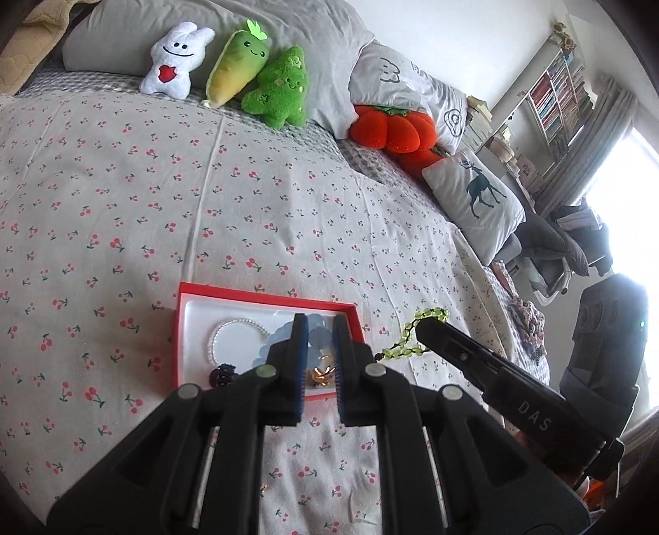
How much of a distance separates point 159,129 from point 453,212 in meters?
0.826

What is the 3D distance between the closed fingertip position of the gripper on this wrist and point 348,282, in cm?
22.9

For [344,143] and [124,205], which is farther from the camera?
[344,143]

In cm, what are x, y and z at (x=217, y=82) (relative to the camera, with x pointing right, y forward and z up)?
(-20.2, 38.7, 35.4)

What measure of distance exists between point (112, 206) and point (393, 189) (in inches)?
22.32

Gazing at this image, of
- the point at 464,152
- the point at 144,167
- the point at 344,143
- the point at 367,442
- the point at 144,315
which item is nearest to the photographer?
the point at 144,315

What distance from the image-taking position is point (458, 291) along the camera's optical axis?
52.7 cm

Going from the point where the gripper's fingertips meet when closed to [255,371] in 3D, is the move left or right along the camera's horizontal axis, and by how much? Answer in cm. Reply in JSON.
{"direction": "left", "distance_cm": 2.1}

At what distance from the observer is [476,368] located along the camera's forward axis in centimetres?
10.3

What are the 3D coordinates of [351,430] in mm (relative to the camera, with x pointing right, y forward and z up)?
(35, 223, -181)

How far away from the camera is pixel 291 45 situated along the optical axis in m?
0.446

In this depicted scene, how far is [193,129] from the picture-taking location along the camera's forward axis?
1.009 feet

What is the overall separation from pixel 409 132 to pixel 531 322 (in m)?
0.703

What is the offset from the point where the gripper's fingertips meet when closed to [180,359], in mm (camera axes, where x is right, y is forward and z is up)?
(-99, 22, -38)

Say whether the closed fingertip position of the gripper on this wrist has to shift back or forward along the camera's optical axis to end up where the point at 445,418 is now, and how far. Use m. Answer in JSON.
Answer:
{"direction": "back", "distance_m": 0.075}

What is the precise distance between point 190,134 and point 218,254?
19.6 cm

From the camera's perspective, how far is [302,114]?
52.4 cm

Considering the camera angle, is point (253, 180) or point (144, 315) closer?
point (144, 315)

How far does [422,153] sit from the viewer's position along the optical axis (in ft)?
2.535

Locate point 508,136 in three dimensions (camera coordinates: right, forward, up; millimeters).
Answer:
(1202, 1124, 777)

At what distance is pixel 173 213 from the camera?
0.259m

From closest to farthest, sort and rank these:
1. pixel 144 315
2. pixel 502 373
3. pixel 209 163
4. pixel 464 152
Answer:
pixel 502 373, pixel 144 315, pixel 209 163, pixel 464 152

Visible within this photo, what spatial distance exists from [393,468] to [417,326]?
0.116 m

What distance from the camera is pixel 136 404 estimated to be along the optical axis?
136 mm

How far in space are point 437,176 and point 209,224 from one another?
2.467 ft

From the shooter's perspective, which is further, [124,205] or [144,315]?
[124,205]

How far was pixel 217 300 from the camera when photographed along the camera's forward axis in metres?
0.198
